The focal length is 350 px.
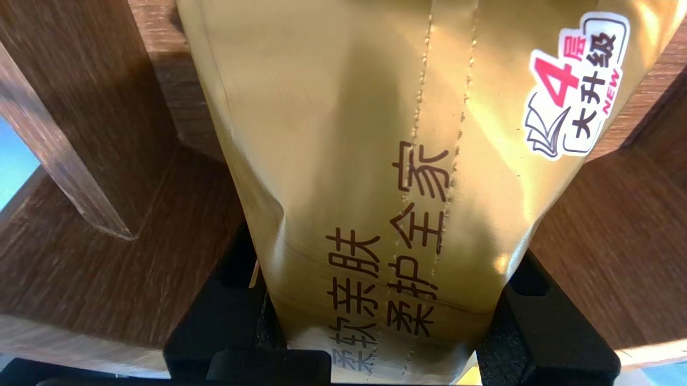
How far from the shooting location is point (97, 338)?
108 millimetres

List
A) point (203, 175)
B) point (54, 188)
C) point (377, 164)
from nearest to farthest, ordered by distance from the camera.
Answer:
point (377, 164) < point (54, 188) < point (203, 175)

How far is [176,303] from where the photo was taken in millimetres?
128

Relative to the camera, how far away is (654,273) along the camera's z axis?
0.527ft

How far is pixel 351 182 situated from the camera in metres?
0.064

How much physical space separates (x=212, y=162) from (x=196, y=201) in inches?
1.07

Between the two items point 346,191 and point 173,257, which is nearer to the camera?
point 346,191

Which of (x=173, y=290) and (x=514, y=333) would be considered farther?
(x=173, y=290)

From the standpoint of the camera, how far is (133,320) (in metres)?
0.117

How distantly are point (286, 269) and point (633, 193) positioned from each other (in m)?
0.197

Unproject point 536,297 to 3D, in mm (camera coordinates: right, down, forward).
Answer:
(43, 23, 79)

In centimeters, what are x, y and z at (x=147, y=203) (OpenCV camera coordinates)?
(-8.0, 0.3, 14.1)

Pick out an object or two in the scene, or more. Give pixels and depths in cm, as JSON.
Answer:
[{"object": "gold plastic tissue pack", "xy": [375, 160], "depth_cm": 6.2}]

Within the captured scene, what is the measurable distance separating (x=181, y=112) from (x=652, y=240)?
0.233 metres

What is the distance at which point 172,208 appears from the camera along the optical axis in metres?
0.149

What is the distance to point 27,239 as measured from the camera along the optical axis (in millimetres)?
109

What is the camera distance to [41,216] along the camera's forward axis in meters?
0.115

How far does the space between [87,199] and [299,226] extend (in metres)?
0.091
